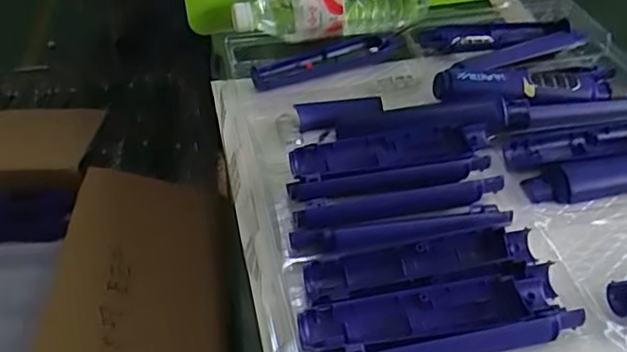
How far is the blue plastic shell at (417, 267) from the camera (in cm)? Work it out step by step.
Opposite edges: (304, 283), (527, 242)
Actual span ≈ 16.3 cm
Apparent span = √((527 − 304)² + (283 − 242)²) = 227 px
Focal length ≈ 620 px
Depth = focal length × actual span ÷ apparent span = 620 × 16.3 ÷ 227 = 44.5 cm
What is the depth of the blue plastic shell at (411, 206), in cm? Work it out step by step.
Opposite edges: (293, 218), (502, 187)
Actual span ≈ 16.6 cm
Apparent span = √((502 − 293)² + (218 − 187)²) = 211 px
Depth = focal length × actual span ÷ apparent span = 620 × 16.6 ÷ 211 = 48.8 cm
